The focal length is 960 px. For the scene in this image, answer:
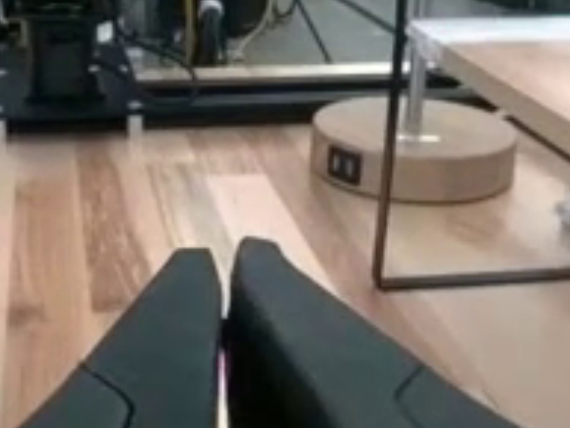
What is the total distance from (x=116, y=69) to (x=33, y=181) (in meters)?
0.166

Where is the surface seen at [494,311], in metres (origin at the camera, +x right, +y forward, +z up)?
(0.108, 0.542, -0.050)

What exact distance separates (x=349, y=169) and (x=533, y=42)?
24.2 centimetres

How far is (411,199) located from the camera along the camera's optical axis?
68.1cm

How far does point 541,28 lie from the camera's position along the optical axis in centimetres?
50.6

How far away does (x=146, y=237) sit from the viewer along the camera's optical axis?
0.604 m

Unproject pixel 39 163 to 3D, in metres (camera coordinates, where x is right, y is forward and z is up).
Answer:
(-0.188, 0.716, 0.038)

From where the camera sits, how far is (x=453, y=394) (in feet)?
0.245

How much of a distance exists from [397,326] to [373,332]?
44.4 centimetres

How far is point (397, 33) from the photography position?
515 millimetres

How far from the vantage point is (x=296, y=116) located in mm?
837

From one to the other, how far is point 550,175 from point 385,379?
690mm

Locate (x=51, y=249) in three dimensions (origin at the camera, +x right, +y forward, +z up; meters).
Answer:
(-0.145, 0.584, -0.022)

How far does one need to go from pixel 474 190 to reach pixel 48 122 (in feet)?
1.103

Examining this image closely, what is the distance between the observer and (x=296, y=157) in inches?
29.43

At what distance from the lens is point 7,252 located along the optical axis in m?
0.577

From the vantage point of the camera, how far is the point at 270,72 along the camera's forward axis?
2.923 feet
